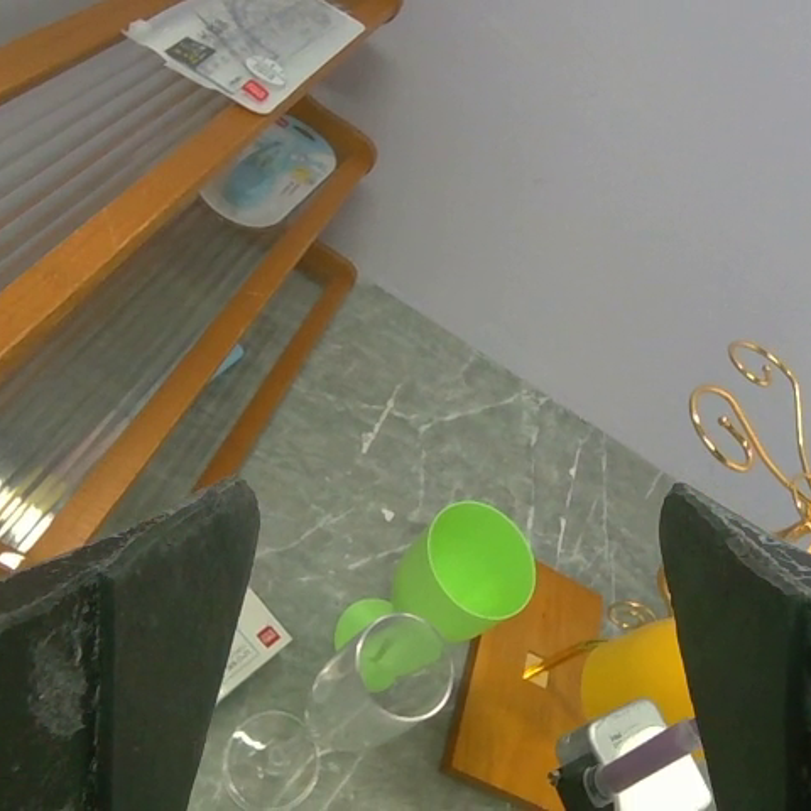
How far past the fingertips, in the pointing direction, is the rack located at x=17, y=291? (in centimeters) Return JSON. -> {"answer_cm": 12.2}
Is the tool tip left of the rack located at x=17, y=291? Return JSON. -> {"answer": false}
